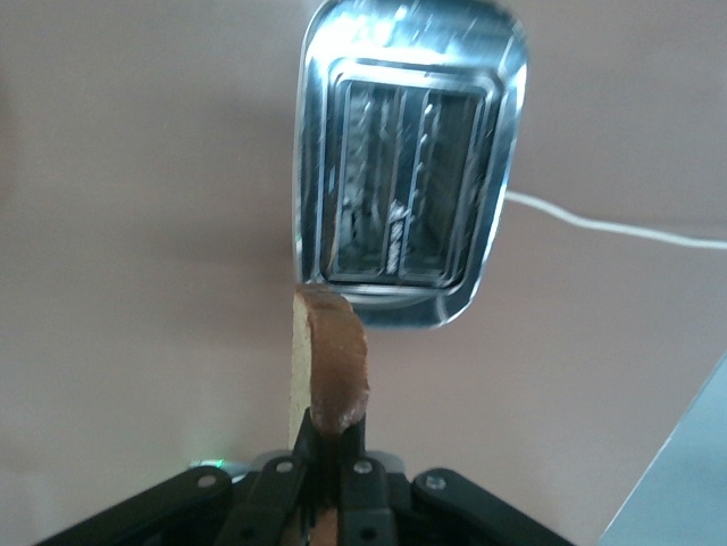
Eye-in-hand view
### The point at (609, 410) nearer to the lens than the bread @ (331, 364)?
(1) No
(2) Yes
1

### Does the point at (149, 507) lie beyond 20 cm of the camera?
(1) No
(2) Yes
1

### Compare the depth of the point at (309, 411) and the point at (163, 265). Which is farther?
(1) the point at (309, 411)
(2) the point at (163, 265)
2

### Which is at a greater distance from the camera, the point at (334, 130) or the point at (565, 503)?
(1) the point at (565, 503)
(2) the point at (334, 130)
1

